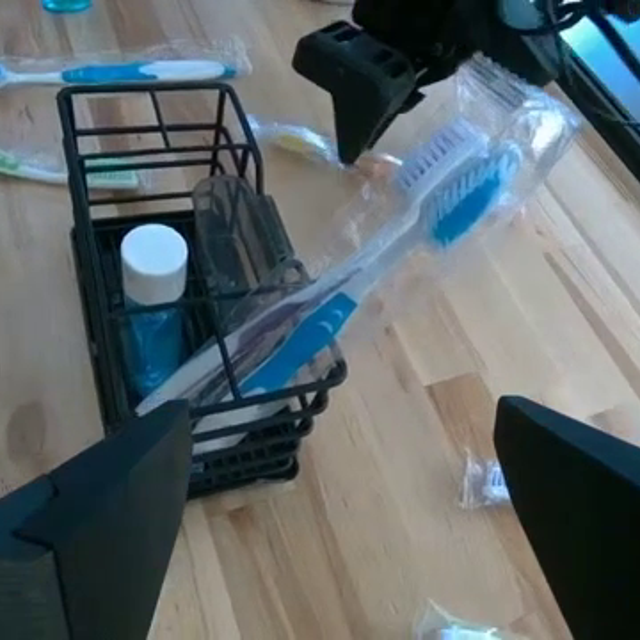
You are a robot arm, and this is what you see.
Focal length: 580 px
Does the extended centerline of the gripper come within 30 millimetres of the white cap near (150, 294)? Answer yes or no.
No.
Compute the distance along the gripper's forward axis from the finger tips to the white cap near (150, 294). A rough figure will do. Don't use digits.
Ninety-four millimetres.
